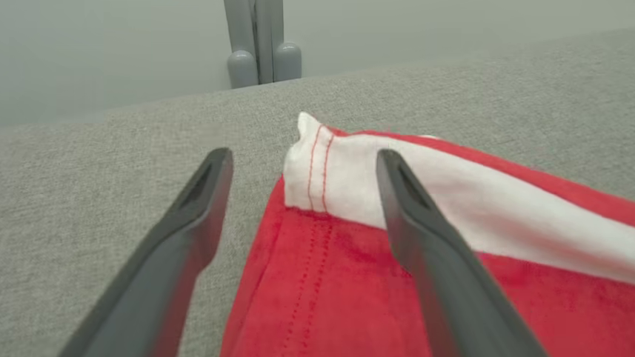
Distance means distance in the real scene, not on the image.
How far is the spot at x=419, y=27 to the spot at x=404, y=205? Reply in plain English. I get 0.543 m.
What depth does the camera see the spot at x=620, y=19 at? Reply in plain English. About 0.681 m.
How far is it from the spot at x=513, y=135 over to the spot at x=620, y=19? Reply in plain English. That's roughly 0.737 m.
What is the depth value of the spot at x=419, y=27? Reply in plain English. Approximately 0.551 m.
